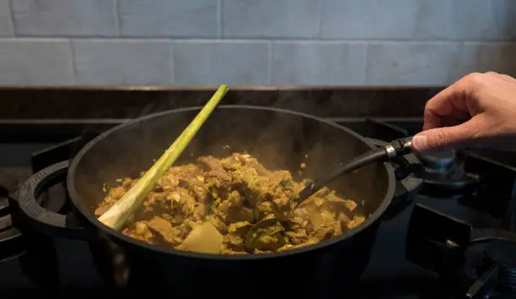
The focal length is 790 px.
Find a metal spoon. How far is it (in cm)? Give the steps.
Position in the image: (361, 162)
Endpoints: (296, 199), (411, 139)
Span in the image = sqrt((411 - 296)^2 + (199 - 139)^2) = 130 px
Real span: about 11.9 cm
Distance from the camera = focal length * real span / span in the image = 790 * 11.9 / 130 = 72.3 cm
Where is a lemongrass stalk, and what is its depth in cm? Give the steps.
Position in the image: (158, 167)
Endpoints: (109, 225), (227, 86)
Span in the image = sqrt((227 - 109)^2 + (225 - 86)^2) = 182 px
Real span: about 16.9 cm
Distance from the camera = focal length * real span / span in the image = 790 * 16.9 / 182 = 73.4 cm
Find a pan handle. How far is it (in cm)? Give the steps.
Position in the image: (46, 215)
Endpoints: (32, 176), (70, 238)
Span in the image = sqrt((70 - 32)^2 + (238 - 176)^2) = 73 px
Real span: about 6.0 cm
Distance from the camera = focal length * real span / span in the image = 790 * 6.0 / 73 = 64.9 cm
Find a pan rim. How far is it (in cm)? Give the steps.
Position in the image: (221, 257)
Endpoints: (69, 193), (390, 198)
Span in the image = sqrt((390 - 69)^2 + (198 - 193)^2) = 321 px
Real span: about 25.7 cm
Distance from the camera = focal length * real span / span in the image = 790 * 25.7 / 321 = 63.2 cm
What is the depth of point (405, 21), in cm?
96.2
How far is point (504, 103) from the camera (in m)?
0.698
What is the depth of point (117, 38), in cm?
93.7
